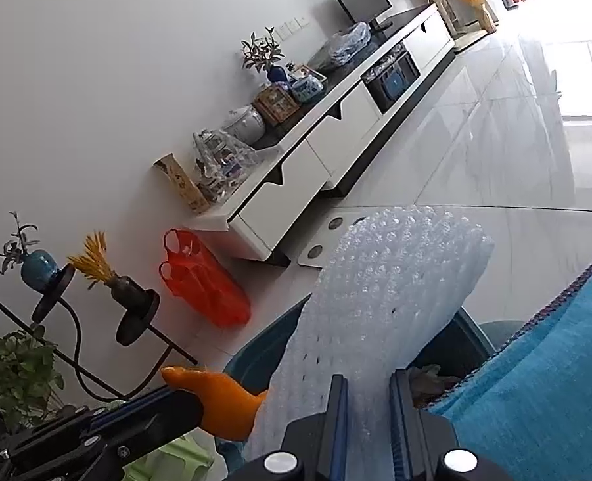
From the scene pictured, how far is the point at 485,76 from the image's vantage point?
1960mm

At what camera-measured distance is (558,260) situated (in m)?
0.920

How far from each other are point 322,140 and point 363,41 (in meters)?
0.811

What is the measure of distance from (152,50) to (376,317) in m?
1.850

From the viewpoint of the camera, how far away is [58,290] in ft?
3.914

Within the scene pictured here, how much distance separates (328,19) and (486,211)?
1.612 meters

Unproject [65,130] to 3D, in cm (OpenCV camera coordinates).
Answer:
(-95.6, -46.7, 142.1)

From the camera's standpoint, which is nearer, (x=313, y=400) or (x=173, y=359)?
(x=313, y=400)

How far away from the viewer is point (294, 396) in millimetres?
134

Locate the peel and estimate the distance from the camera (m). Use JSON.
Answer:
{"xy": [223, 401], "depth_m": 0.153}

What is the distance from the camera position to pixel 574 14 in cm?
200.7

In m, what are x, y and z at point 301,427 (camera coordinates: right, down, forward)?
(0.000, 0.046, 0.093)

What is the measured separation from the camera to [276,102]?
5.855ft

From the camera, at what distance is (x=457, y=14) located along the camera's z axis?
2476 mm

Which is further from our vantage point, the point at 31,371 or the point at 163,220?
the point at 163,220

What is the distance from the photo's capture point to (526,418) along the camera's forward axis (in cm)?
11.2

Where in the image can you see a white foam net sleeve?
(387, 306)

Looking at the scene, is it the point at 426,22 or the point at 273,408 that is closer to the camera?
the point at 273,408

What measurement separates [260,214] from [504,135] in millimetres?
1049
